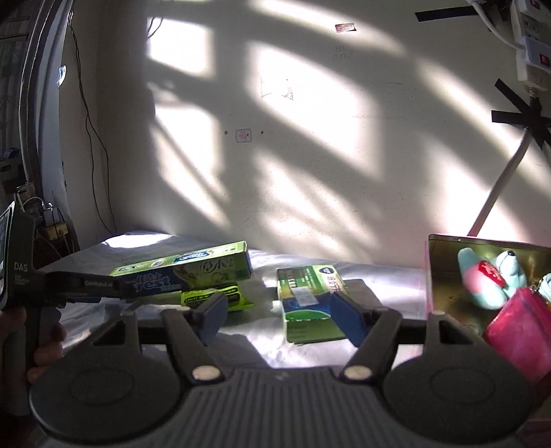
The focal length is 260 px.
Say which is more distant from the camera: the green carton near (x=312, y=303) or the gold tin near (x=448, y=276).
The gold tin

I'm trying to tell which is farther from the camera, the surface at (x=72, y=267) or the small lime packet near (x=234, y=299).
The surface at (x=72, y=267)

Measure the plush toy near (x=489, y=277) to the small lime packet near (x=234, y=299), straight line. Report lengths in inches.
11.9 inches

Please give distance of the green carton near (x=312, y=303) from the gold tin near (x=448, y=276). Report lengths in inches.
9.0 inches

